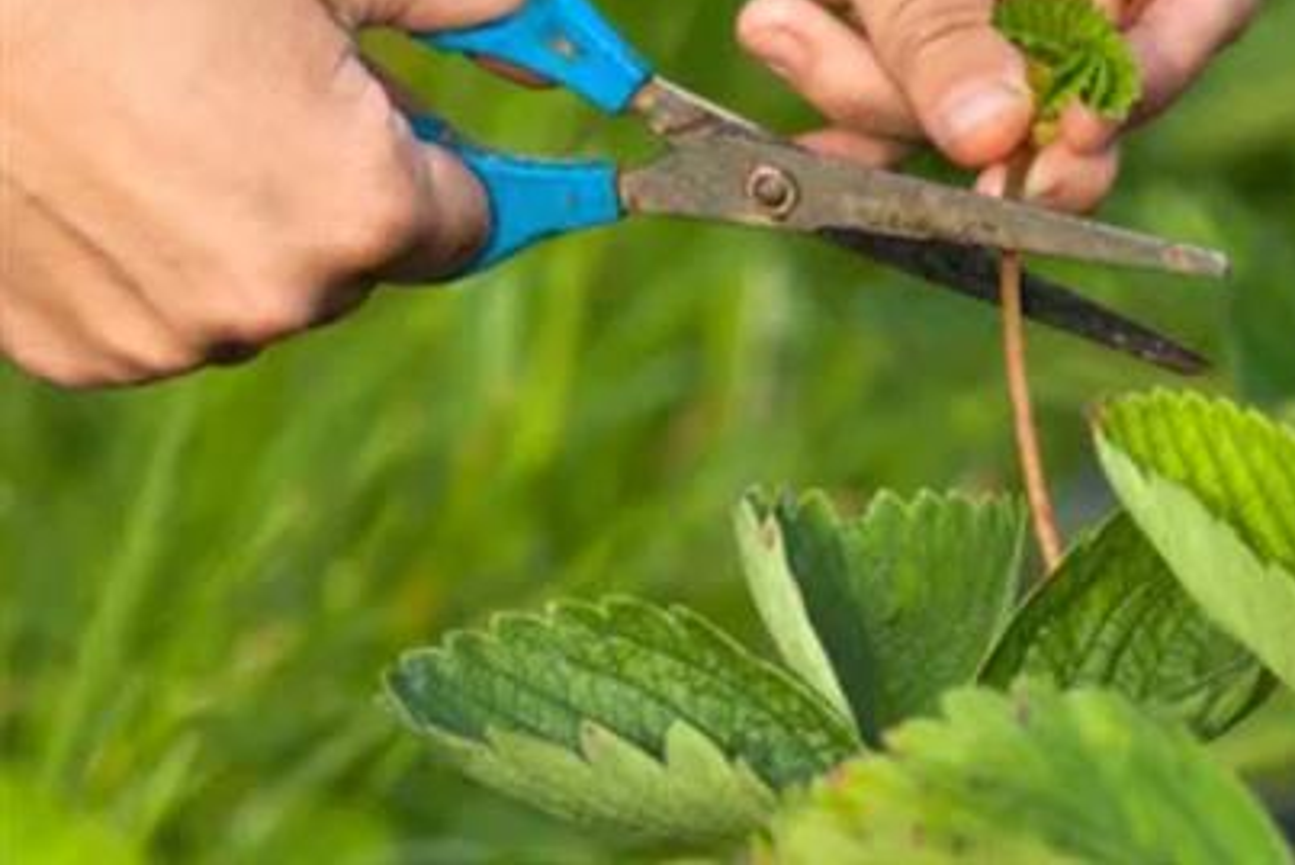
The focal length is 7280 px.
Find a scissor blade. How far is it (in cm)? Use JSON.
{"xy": [872, 204], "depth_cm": 147.3}
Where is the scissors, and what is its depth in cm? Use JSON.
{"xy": [750, 162], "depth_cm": 149.4}
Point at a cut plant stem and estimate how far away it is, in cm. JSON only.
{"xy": [1017, 326], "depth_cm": 136.8}
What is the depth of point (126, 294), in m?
1.447
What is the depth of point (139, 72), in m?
1.403
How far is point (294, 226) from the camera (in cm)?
141.5
